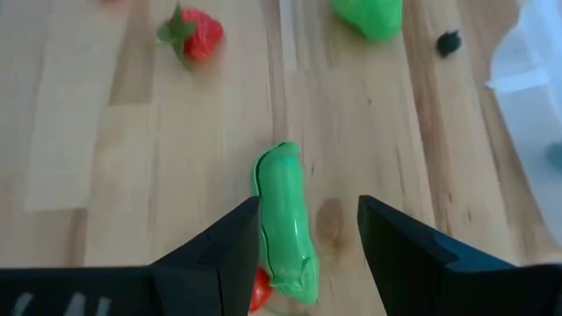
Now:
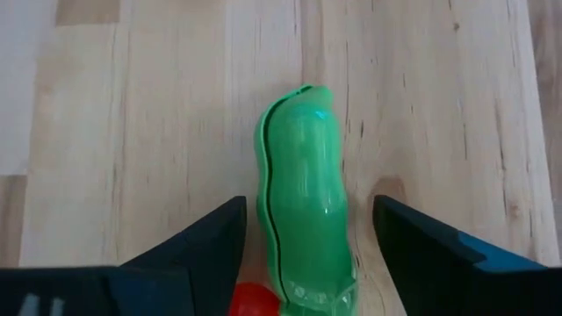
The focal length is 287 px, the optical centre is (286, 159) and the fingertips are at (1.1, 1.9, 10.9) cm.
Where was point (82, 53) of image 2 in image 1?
[126, 124]
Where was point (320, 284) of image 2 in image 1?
[294, 264]
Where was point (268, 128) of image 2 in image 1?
[258, 171]
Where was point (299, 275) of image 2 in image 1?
[282, 260]
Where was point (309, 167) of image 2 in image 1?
[285, 194]
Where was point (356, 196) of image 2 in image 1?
[310, 211]
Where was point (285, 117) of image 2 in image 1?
[269, 163]
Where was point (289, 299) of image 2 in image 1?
[274, 274]
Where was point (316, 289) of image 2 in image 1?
[291, 267]
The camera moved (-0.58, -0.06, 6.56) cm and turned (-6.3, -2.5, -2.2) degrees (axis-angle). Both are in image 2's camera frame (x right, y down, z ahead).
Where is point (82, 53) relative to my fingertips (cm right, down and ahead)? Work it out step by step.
Match in image 1: (126, 124)
Lens distortion: small
With the camera's turn undone = (126, 124) rotated by (6.3, 2.5, 2.2) degrees = (141, 87)
Shift in x = 141 − 82 = 59 px
Pixels from centre = 141 − 286 = -145 px
Depth = (focal length × move right − pixels from centre × move ahead) ÷ shift = (287 × (-0.58) − (-145) × 6.56) ÷ 59 = (-166.46 − (-951.2)) ÷ 59 = 784.74 ÷ 59 = 13.3 cm
Right of the camera ≈ -9.6 cm
Down from the camera ≈ -5.0 cm
From the fingertips = (right, down, depth) − fingertips = (-9.6, -5.0, 13.3) − (1.1, 1.9, 10.9) = (-10.7, -6.9, 2.4) cm
Would closing now pinch that exact spot? no
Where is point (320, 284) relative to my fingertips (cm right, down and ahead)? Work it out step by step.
Match in image 1: (294, 264)
Lens distortion: small
With the camera's turn undone = (294, 264) rotated by (6.3, 2.5, 2.2) degrees = (303, 230)
Shift in y = 230 − 284 = -54 px
Pixels from centre = 230 − 159 = 71 px
Depth = (focal length × move down − pixels from centre × move ahead) ÷ shift = (287 × (-0.06) − 71 × 6.56) ÷ (-54) = (-17.22 − 465.76) ÷ (-54) = -482.98 ÷ (-54) = 8.9 cm
Right of the camera = (x − centre x) × depth ÷ focal length = (320 − 286) × 8.9 ÷ 287 = 1.1 cm
Down from the camera = (y − centre y) × depth ÷ focal length = (284 − 159) × 8.9 ÷ 287 = 3.9 cm
From the fingertips = (right, down, depth) − fingertips = (1.1, 3.9, 8.9) − (1.1, 1.9, 10.9) = (0.0, 2.0, -2.0) cm
Would closing now pinch that exact spot? maybe
